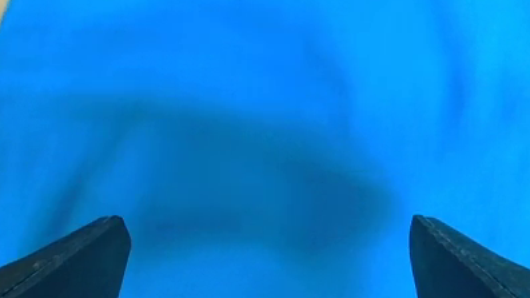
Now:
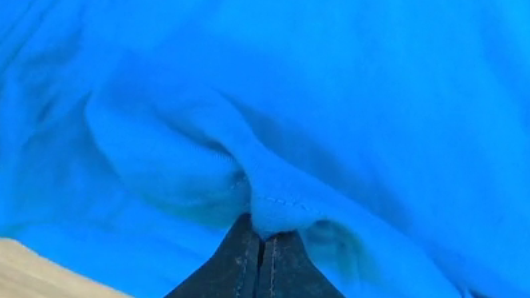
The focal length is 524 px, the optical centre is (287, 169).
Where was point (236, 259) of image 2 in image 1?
on the gripper
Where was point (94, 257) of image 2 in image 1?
out of view
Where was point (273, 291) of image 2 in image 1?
on the gripper
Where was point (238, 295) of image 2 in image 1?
on the gripper
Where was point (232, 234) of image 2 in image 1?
on the gripper
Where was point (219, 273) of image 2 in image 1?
on the gripper
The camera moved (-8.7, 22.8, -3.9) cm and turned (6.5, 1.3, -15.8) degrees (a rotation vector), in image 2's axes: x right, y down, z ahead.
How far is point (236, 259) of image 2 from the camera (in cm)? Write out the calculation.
In image 1: it moves with the camera, so can't triangulate
Depth: about 10.6 cm
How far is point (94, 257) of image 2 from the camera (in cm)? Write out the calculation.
In image 1: out of view, so can't triangulate
Depth: about 23.8 cm
